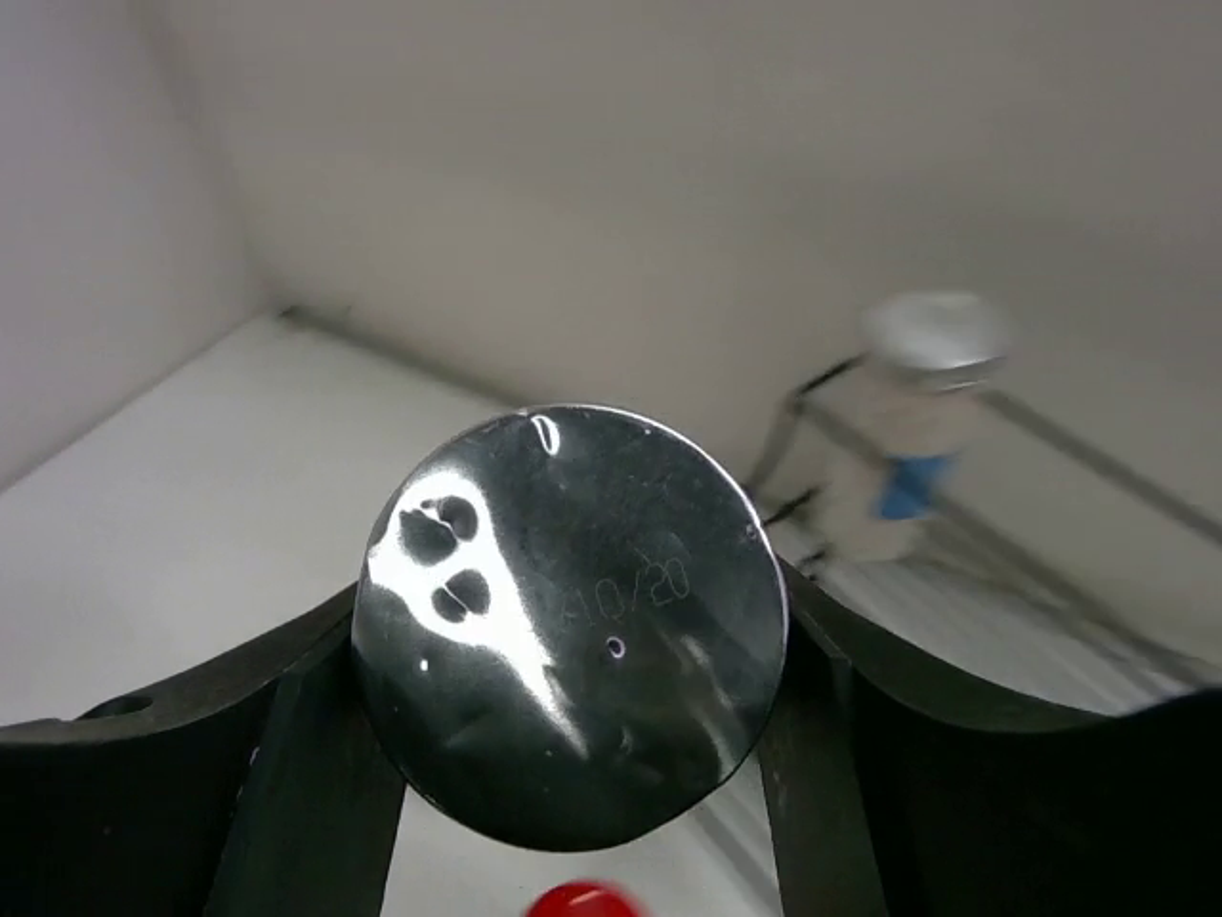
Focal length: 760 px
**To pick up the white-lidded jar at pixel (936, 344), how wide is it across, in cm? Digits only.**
5.4

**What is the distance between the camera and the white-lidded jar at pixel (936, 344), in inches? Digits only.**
13.0

